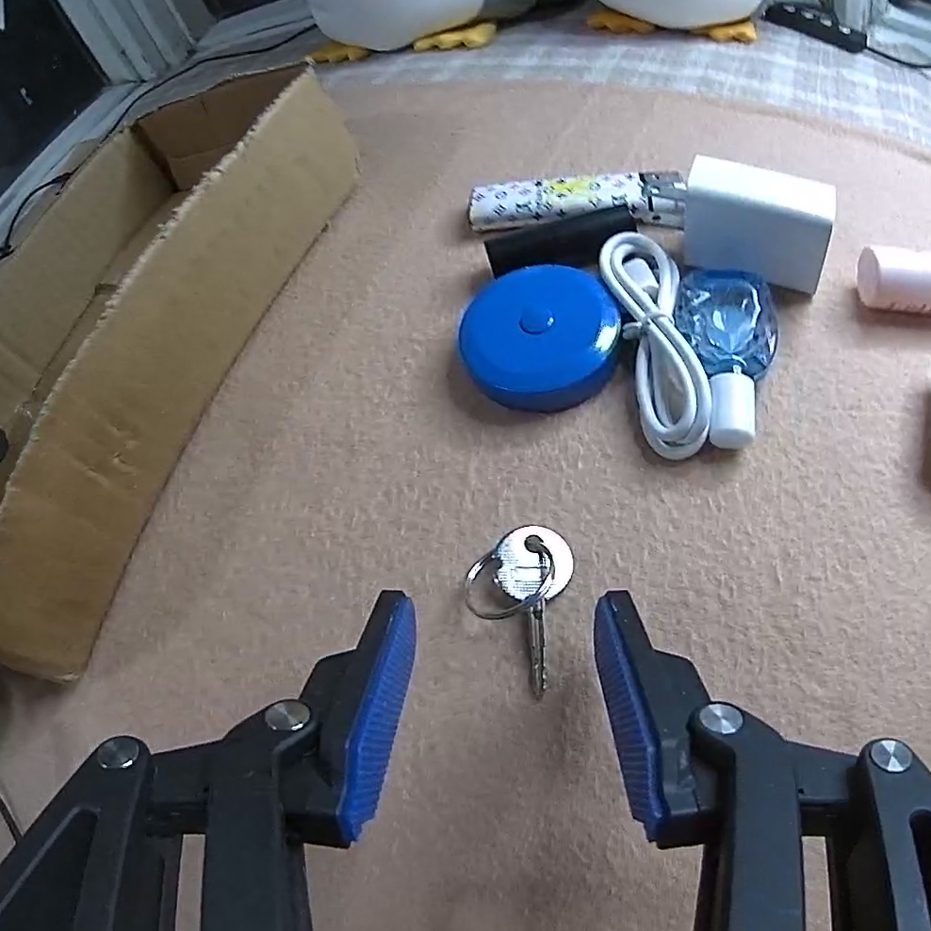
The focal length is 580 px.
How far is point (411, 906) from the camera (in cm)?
11.5
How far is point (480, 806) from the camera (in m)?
0.12
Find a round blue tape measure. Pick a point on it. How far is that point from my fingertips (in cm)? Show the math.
Where the fingertips would meet: pixel (507, 617), depth ~ 12.9 cm
Round blue tape measure: pixel (538, 340), depth ~ 16.7 cm
Forward = object depth - fingertip depth = 16.7 - 12.9 = 3.8 cm
Right of the fingertips ~ 0.9 cm
Down from the fingertips ~ -7.0 cm
Distance = sqrt(forward**2 + right**2 + down**2) = sqrt(3.8**2 + 0.9**2 + (-7.0)**2) = 8.0 cm
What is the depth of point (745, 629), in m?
0.13
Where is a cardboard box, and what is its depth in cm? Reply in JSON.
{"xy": [104, 335], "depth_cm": 14.4}
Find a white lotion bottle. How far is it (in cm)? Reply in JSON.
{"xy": [894, 280], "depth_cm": 14.6}
